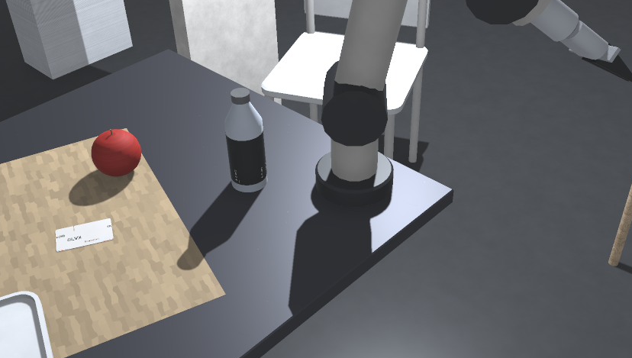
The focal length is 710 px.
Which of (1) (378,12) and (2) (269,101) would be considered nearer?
(1) (378,12)

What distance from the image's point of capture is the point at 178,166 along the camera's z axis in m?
1.263

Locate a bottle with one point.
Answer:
(245, 143)

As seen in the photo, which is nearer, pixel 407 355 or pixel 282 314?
pixel 282 314

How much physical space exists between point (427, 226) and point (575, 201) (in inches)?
20.45

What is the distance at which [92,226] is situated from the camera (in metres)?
1.139

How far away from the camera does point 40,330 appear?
0.966 meters

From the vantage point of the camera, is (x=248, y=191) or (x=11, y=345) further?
(x=248, y=191)

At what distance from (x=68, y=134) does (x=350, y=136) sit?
58.8cm

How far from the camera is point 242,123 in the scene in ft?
3.684

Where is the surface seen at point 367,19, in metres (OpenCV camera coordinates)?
(0.071, -0.221, 0.990)

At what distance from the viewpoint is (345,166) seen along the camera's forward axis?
1145 mm

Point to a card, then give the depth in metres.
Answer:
[83,234], 1.123 metres

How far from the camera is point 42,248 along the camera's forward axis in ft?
3.615

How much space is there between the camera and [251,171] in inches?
46.21

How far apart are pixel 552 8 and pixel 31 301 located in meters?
0.828

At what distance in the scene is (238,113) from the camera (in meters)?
1.120

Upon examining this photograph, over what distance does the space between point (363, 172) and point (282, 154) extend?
193 millimetres

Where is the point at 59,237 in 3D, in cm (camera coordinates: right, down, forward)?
(-40.2, 9.1, 112.1)
